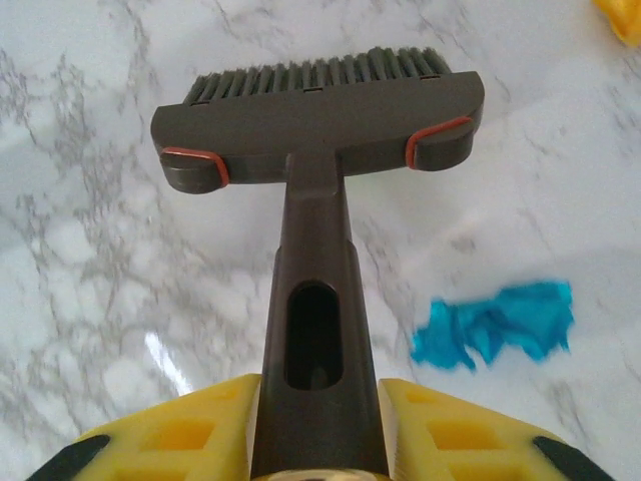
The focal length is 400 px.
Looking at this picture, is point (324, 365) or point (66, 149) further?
point (66, 149)

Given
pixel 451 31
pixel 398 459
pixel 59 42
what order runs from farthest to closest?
pixel 59 42
pixel 451 31
pixel 398 459

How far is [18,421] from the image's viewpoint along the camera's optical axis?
0.214 m

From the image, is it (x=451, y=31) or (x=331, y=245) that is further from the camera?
(x=451, y=31)

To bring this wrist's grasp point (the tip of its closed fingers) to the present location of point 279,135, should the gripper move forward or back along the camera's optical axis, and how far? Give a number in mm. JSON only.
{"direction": "forward", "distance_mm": 61}

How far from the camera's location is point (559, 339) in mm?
186

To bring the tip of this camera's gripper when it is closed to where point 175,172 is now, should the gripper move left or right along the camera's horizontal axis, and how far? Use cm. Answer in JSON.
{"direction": "left", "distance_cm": 5.6}

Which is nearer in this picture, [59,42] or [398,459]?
[398,459]

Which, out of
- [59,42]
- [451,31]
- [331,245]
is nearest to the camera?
[331,245]

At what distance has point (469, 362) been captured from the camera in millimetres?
189

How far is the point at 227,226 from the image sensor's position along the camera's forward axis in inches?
8.97

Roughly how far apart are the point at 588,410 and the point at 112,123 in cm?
31.3

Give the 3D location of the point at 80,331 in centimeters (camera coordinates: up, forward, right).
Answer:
(-5.0, 22.2, -13.6)

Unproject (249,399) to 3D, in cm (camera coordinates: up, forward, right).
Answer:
(-3.0, 7.7, -1.4)

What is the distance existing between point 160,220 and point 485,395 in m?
0.201

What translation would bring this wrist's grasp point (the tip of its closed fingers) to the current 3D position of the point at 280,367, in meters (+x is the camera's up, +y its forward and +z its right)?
(0.010, -0.012, -0.009)

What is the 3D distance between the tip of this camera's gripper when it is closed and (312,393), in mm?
19

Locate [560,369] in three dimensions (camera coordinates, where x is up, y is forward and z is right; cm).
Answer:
(-6.2, 19.3, 11.9)

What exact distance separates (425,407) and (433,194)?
6.42 inches

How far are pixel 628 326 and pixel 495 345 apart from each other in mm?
73

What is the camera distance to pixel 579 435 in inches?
7.32

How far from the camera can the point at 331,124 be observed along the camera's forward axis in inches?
6.14

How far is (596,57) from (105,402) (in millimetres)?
340

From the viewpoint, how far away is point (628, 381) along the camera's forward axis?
18.9cm

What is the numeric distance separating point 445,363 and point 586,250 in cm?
9.8

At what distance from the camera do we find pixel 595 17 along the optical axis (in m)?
0.235

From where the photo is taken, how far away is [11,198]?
24.6 cm
